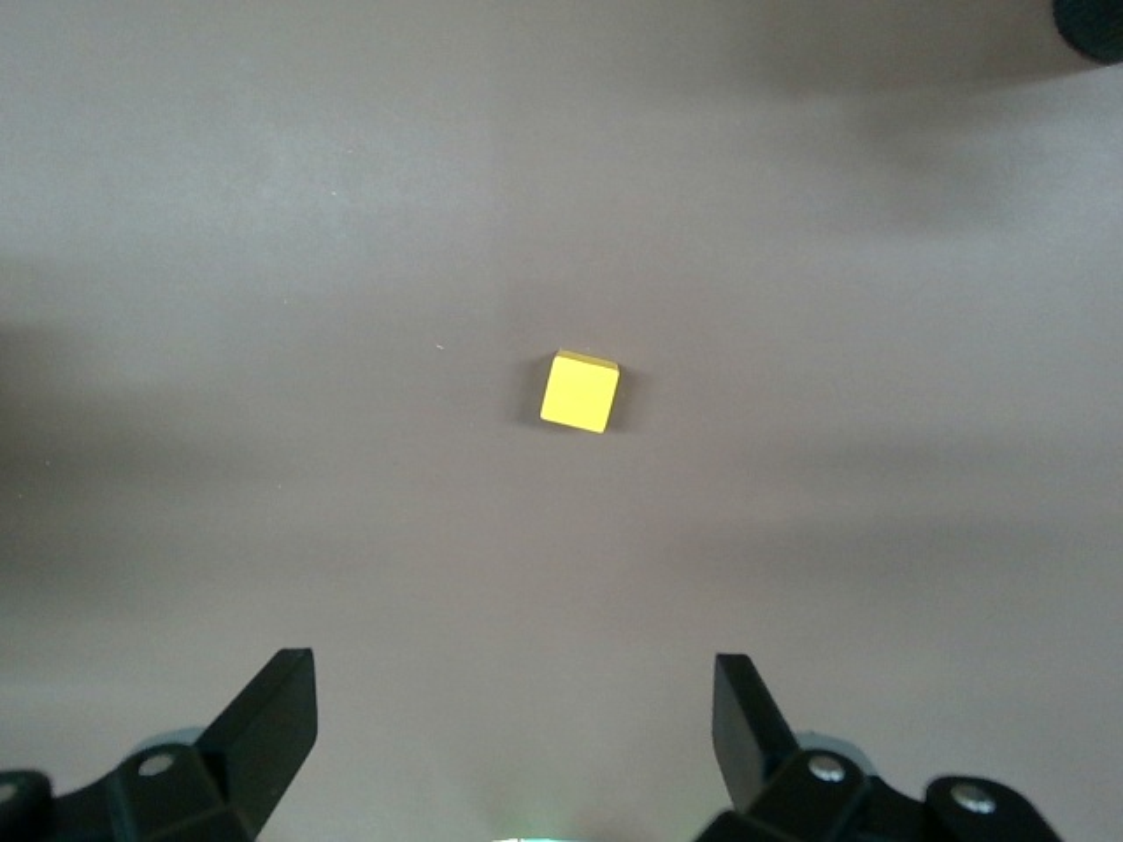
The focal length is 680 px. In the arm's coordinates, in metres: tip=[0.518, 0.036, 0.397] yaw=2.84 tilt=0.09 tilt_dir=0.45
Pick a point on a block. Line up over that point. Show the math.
Block: pixel (583, 381)
Where the gripper would land: (577, 419)
Offset right in the image ≈ 0.005 m
Offset up in the image ≈ 0.029 m
Image right, in the arm's axes = (cos(yaw), sin(yaw)) = (cos(2.84), sin(2.84)) = (-0.955, 0.297)
Image up, in the arm's axes = (-sin(yaw), cos(yaw)) = (-0.297, -0.955)
Move = offset right * image right + offset up * image up = 0.005 * (-0.955, 0.297) + 0.029 * (-0.297, -0.955) = (-0.013, -0.026) m
Target = tip + move = (0.518, 0.036) + (-0.013, -0.026) = (0.505, 0.010) m
Length of the move = sqrt((-0.013)^2 + (-0.026)^2) = 0.029 m
Lined up before moving (within 0.02 m)? 0.029 >= 0.02, so no
